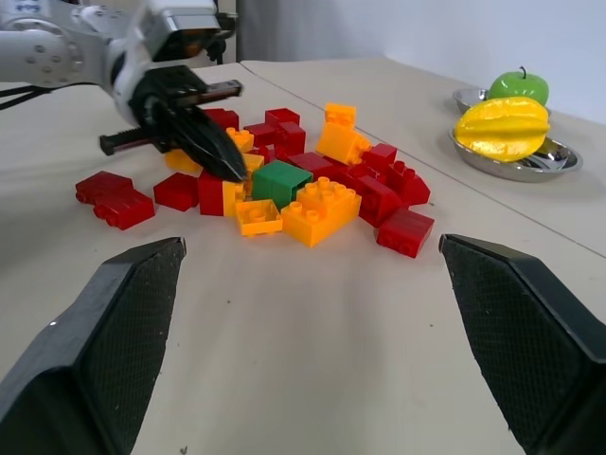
The block located at 404,231 measures 32mm across.
In camera coordinates, the block located at 404,231 has a depth of 270mm.
